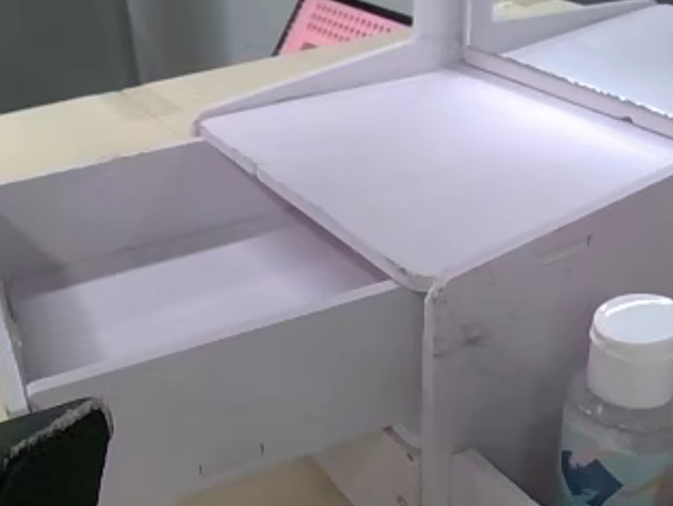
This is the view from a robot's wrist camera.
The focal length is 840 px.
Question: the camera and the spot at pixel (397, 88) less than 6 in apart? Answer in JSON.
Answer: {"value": false}

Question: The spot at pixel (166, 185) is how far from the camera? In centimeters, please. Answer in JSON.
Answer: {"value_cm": 31.9}

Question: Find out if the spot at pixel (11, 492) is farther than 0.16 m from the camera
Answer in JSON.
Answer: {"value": false}

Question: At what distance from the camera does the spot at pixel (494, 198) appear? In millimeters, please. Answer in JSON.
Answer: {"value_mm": 252}

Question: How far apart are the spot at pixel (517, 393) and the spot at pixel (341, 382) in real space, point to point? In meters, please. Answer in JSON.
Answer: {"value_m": 0.048}

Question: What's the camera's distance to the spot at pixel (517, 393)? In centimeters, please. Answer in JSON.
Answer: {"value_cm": 22.7}

